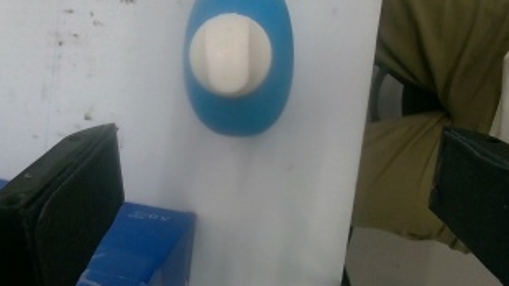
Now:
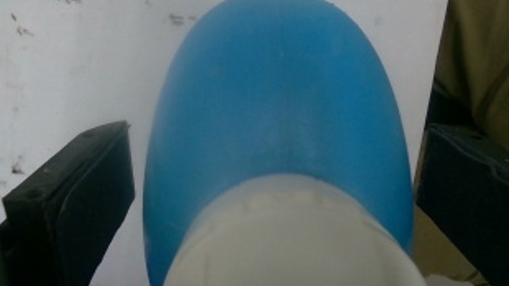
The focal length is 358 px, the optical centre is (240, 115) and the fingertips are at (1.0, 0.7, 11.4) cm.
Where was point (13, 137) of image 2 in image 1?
[87, 94]
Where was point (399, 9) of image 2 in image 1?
[349, 2]
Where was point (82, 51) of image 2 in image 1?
[135, 35]
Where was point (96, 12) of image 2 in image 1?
[145, 9]
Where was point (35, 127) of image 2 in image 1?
[101, 87]
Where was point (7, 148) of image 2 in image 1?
[82, 102]
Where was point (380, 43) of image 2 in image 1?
[336, 26]
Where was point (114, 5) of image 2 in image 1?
[157, 5]
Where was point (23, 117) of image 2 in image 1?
[94, 80]
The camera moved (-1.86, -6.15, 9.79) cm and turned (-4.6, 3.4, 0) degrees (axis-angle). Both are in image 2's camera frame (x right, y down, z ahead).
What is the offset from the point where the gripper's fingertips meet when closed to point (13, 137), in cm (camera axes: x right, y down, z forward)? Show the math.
Same point in image 1: (87, 94)
Lens distortion: small
Corrected for the turn = (87, 94) rotated by (4.6, -3.4, 0) degrees = (60, 64)
Parallax in y = 64 - 137 = -73 px
Pixels from centre = 64 - 115 = -51 px
Depth = (focal length * move down - pixels from centre * move ahead) / parallax = (358 * (-6.15) - (-51) * 9.79) / (-73) = (-2201.7 - (-499.29)) / (-73) = -1702.41 / (-73) = 23.3 cm
Right of the camera = (x - centre x) * depth / focal length = (13 - 240) * 23.3 / 358 = -14.8 cm
Down from the camera = (y - centre y) * depth / focal length = (137 - 115) * 23.3 / 358 = 1.4 cm
Offset = (right, down, depth) - fingertips = (-14.8, 1.4, 23.3) - (1.0, 0.7, 11.4) = (-15.8, 0.7, 11.9) cm
Would the fingertips close on that exact spot? no
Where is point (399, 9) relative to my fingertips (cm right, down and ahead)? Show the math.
Same point in image 1: (349, 2)
Lens distortion: small
Corrected for the turn = (349, 2) rotated by (4.6, -3.4, 0) degrees = (329, -28)
Parallax in x = 329 - 399 = -70 px
Pixels from centre = 329 - 240 = 89 px
Depth = (focal length * move right - pixels from centre * move ahead) / parallax = (358 * (-1.86) - 89 * 9.79) / (-70) = (-665.88 - 871.31) / (-70) = -1537.19 / (-70) = 22.0 cm
Right of the camera: about 9.9 cm
Down from the camera: about -6.6 cm
Offset = (right, down, depth) - fingertips = (9.9, -6.6, 22.0) - (1.0, 0.7, 11.4) = (8.9, -7.3, 10.6) cm
Would the fingertips close on that exact spot? no
